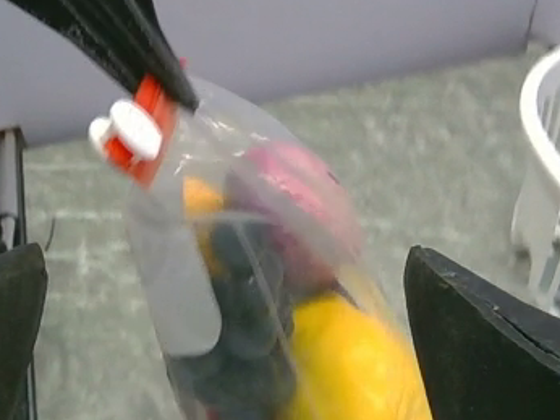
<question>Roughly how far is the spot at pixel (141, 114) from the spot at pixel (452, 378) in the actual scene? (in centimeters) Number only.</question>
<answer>8.7</answer>
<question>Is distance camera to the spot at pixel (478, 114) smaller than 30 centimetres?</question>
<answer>nope</answer>
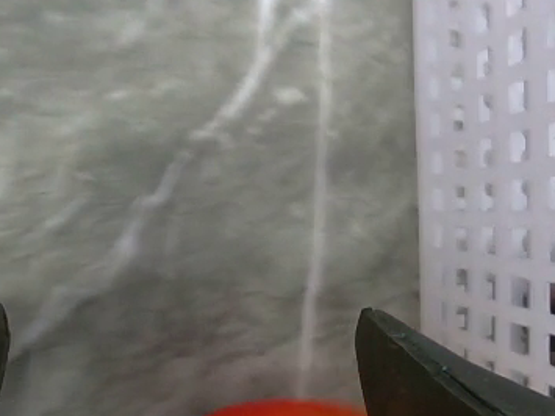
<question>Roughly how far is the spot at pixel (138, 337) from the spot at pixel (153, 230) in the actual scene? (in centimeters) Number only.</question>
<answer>3.0</answer>
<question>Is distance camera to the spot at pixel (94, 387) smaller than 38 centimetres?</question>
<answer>yep</answer>
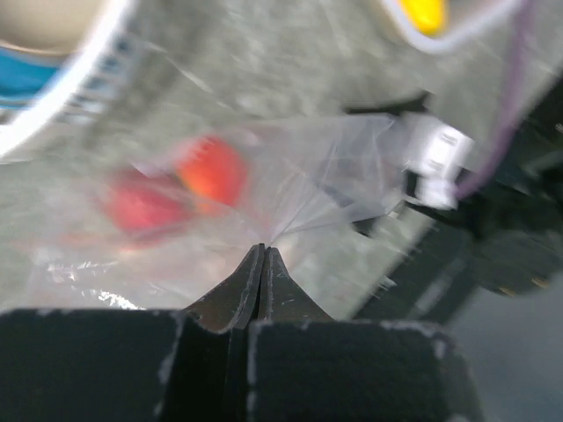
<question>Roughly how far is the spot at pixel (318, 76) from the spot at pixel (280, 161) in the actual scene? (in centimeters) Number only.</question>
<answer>11.8</answer>
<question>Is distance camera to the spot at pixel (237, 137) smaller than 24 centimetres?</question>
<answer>nope</answer>
